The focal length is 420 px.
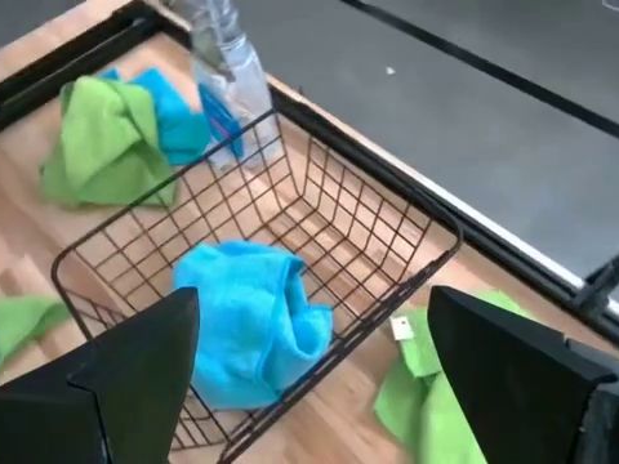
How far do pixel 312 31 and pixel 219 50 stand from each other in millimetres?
1882

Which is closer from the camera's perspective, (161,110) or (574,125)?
(161,110)

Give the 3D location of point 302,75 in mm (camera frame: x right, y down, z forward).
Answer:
(-37, -724, 1935)

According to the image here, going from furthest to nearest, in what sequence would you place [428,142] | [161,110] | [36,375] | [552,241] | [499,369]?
[428,142], [552,241], [161,110], [499,369], [36,375]

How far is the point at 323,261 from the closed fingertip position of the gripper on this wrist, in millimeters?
360

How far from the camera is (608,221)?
1498 mm

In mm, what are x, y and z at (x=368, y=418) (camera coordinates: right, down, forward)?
(53, 173, 390)

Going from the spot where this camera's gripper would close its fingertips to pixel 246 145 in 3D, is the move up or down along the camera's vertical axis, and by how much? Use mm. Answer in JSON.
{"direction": "up", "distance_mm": 124}

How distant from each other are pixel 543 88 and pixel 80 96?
1905 mm

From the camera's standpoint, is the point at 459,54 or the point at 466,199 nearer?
the point at 466,199

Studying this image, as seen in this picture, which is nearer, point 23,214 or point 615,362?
point 615,362

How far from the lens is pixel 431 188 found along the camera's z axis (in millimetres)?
499

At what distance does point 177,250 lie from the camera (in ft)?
1.568

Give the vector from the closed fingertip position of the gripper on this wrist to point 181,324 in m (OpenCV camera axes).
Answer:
(-0.031, 0.001, -0.021)

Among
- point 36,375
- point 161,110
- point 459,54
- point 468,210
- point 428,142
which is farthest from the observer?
point 459,54

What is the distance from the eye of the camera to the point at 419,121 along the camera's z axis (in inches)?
69.57

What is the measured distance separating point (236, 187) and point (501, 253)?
1.021 feet

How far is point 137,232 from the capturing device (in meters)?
0.492

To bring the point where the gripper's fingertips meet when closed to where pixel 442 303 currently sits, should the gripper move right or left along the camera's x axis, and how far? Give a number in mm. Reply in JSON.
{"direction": "right", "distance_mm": 29}

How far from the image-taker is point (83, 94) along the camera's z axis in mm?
501

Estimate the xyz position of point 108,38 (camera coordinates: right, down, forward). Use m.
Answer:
(-0.336, -0.325, 0.673)

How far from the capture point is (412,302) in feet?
1.460

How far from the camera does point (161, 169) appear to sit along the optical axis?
526 mm

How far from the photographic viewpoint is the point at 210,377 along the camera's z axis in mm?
348

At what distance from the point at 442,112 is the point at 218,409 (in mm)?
1695

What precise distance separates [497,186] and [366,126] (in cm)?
55.4

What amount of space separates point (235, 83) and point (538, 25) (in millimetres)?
2157
